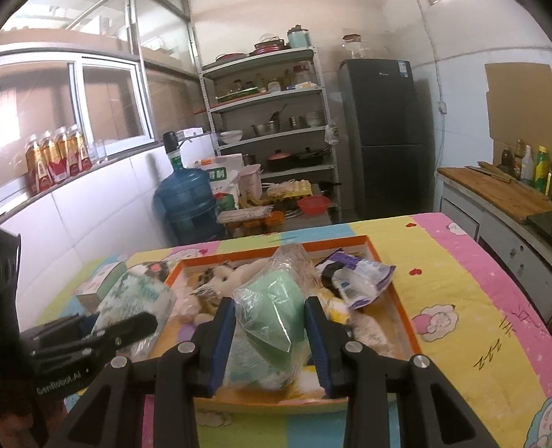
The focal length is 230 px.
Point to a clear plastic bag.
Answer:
[274,311]

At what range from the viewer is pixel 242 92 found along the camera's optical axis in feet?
5.574

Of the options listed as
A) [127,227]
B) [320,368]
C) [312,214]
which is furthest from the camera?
[312,214]

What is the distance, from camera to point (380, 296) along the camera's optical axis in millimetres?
229

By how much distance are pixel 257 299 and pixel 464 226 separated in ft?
3.491

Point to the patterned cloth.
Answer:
(480, 308)

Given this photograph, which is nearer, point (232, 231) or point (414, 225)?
point (414, 225)

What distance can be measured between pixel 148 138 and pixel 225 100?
0.893 meters

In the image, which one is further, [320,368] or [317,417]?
[317,417]

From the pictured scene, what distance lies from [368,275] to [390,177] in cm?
175.3

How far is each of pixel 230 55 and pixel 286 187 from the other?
1317 millimetres

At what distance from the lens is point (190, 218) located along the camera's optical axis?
1040mm

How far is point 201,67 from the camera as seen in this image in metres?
1.599

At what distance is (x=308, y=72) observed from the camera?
1796 millimetres

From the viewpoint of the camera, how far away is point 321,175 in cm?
206.1

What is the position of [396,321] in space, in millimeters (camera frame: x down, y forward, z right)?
(95, 194, 123)

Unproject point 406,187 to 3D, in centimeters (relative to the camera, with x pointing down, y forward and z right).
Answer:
(-33.4, 172.8, 111.3)

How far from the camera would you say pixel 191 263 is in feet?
1.150

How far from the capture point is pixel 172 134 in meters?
0.935
